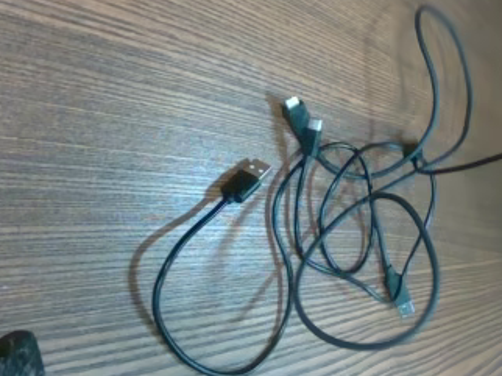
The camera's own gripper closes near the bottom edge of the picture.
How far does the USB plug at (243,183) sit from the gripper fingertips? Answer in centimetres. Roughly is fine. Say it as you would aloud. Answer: nineteen centimetres
